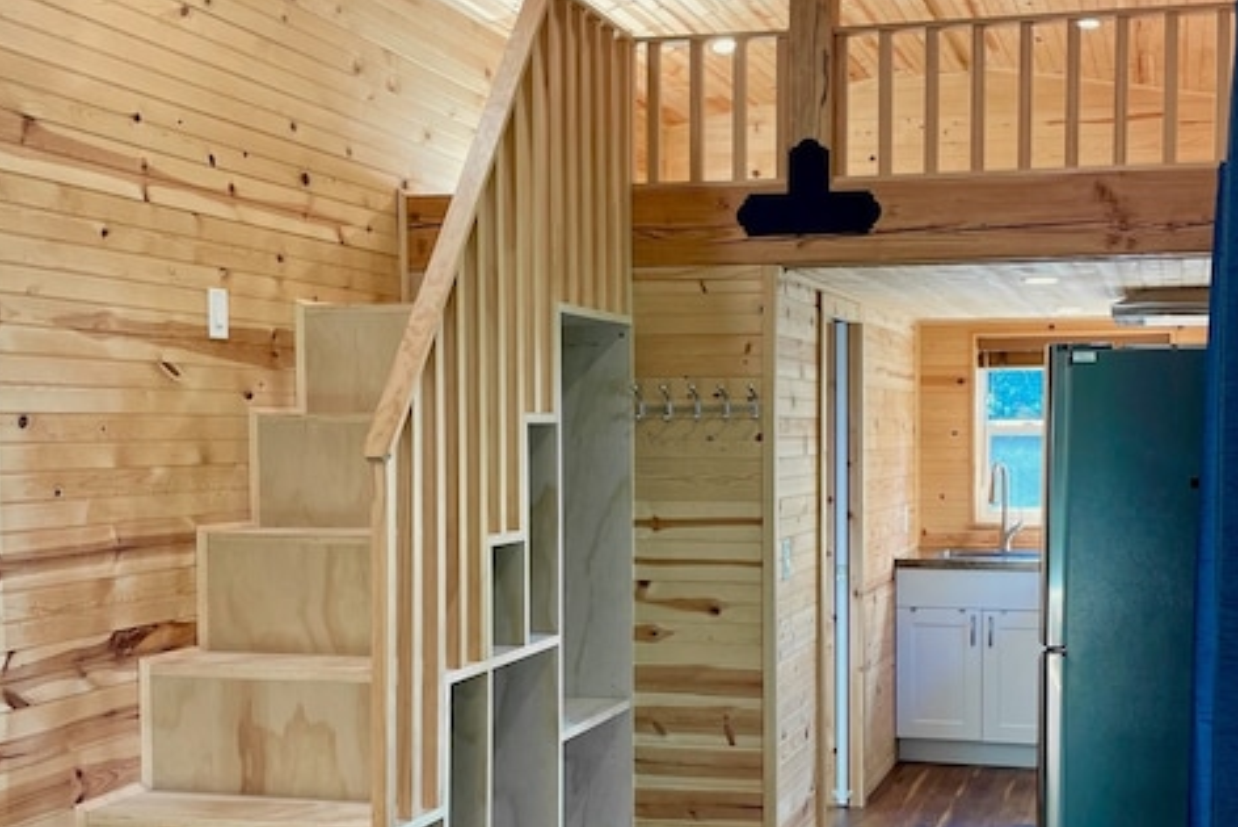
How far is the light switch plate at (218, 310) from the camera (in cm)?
408.6
